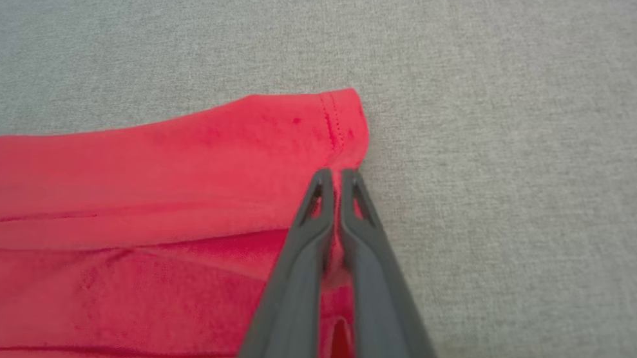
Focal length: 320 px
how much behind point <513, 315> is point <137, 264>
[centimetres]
Point <137, 264> is 2.4 cm farther back.

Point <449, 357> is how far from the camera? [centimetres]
12.1 cm or so.

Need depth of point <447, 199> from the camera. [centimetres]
Close to 13.8 cm.

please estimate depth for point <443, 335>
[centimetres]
Estimated at 12.4 cm.

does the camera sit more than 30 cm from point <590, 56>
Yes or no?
no

